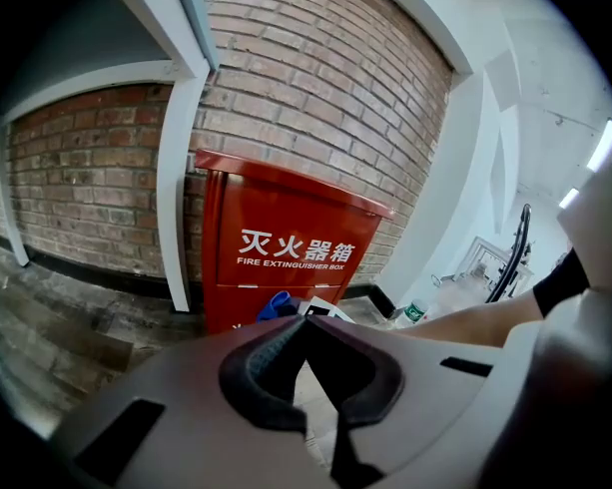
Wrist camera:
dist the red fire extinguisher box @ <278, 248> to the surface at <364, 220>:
17.4 centimetres.
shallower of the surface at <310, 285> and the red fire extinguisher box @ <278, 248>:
The red fire extinguisher box @ <278, 248>.
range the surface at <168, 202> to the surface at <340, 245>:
40.2 centimetres.
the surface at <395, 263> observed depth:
75.7 centimetres.
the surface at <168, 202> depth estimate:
27.2 centimetres.
